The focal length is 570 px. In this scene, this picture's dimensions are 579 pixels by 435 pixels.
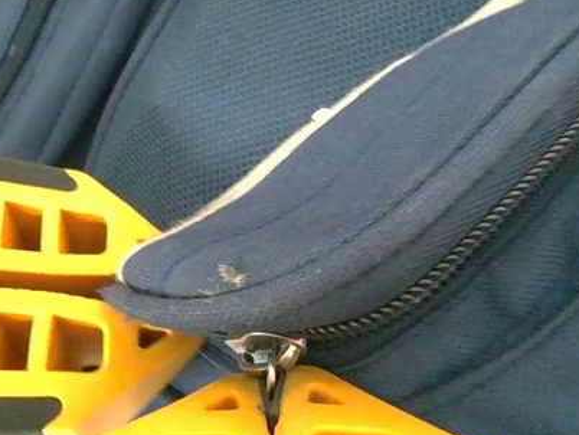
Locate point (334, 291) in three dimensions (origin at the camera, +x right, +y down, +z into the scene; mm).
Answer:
(6, 10, 79)

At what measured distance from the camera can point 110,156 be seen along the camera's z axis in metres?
0.173

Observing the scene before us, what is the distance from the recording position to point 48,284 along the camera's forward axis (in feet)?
0.365

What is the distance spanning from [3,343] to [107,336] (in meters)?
0.018

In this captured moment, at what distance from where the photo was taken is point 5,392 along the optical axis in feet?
0.315

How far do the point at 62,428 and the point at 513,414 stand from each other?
4.04 inches

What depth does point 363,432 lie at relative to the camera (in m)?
0.073

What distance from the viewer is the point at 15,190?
4.49 inches

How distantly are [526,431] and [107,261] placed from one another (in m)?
0.106

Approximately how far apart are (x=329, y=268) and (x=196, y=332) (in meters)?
0.025

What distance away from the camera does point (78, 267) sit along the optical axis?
0.113 meters

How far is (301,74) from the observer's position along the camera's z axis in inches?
5.84

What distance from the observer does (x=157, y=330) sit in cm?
11.5

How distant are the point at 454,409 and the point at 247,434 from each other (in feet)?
0.282

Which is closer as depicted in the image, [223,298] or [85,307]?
[223,298]

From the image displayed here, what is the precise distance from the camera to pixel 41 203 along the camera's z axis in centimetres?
11.6

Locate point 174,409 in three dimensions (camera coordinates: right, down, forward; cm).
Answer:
(-1.6, 2.6, 7.8)

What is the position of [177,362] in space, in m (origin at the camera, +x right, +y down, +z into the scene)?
(-0.023, 0.030, 0.118)

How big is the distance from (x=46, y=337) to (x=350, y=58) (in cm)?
9.6
